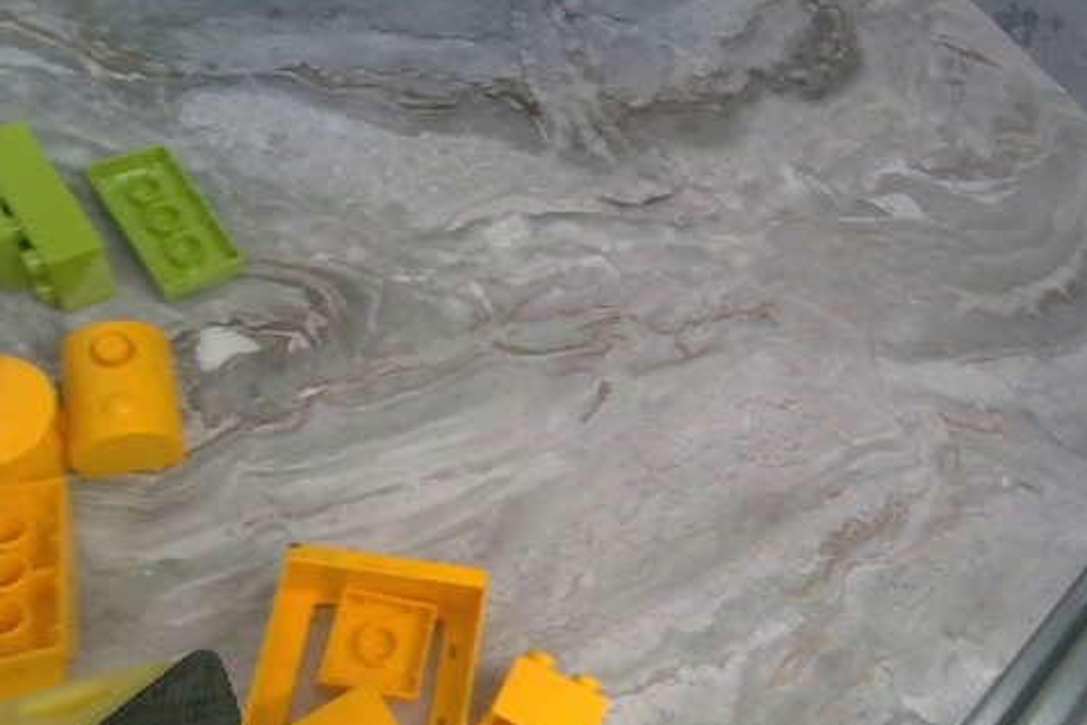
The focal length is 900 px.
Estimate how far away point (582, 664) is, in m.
0.33
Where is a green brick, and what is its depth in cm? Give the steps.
Location: (153, 204)
Edge pixels: (130, 242), (202, 194)
Span in the image = √((202 − 130)² + (242 − 194)²) = 87 px
True span ≈ 3.3 cm
Distance = focal length × true span / span in the image = 900 × 3.3 / 87 = 34.1 cm
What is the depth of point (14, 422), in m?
0.27
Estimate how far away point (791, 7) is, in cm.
57.7
